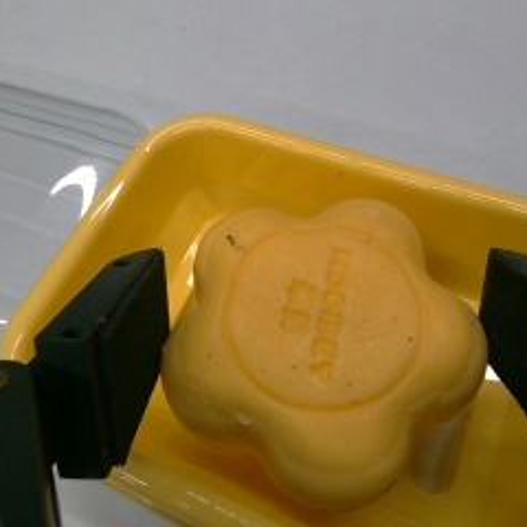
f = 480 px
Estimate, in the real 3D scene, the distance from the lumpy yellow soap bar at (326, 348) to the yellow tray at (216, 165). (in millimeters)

roughly 71 mm

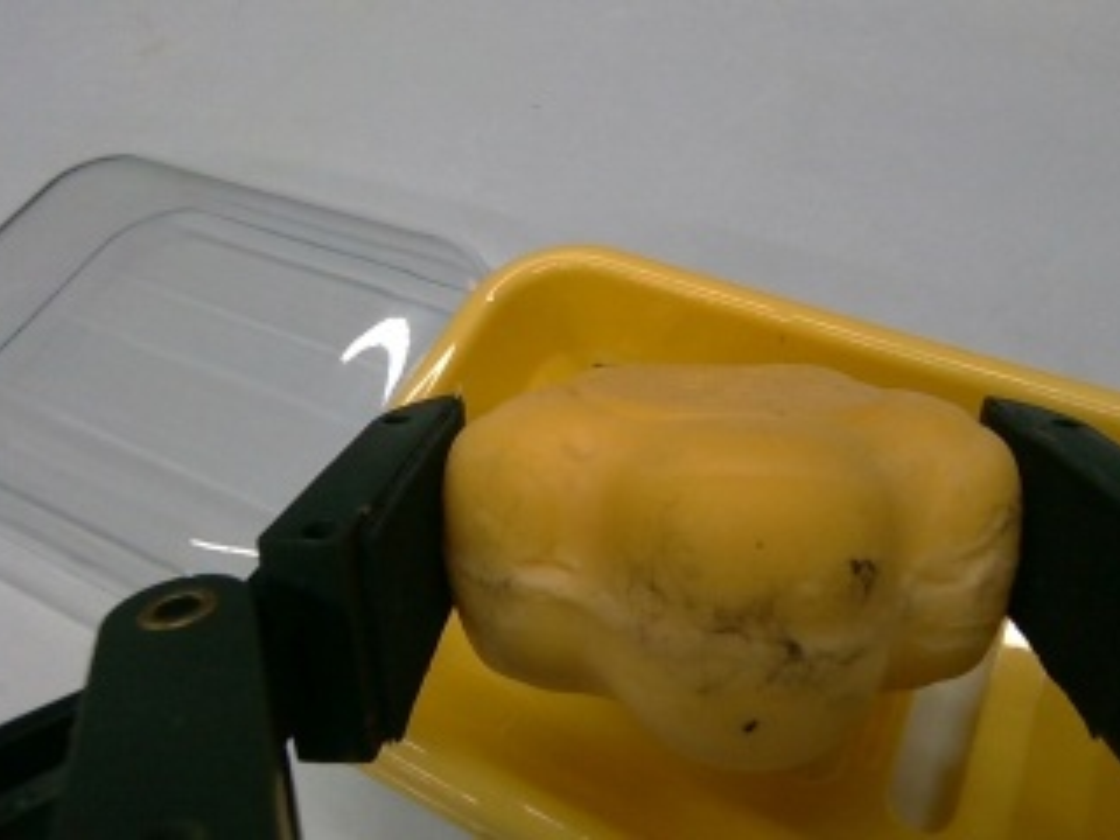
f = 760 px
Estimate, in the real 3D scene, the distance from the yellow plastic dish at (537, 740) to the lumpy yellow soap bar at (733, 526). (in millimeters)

roughly 73 mm

